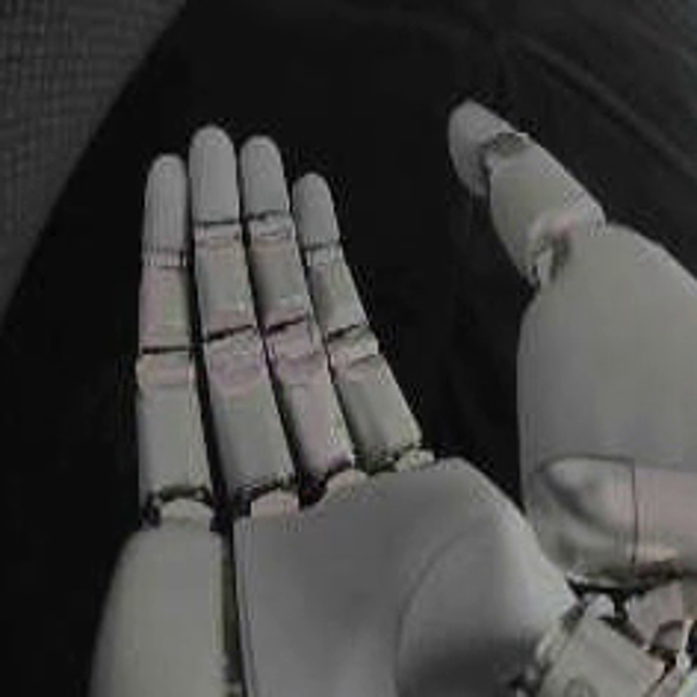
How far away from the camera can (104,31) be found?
0.20 metres

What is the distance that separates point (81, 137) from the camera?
226mm

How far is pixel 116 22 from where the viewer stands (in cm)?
20.3

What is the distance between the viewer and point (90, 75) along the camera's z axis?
205 mm
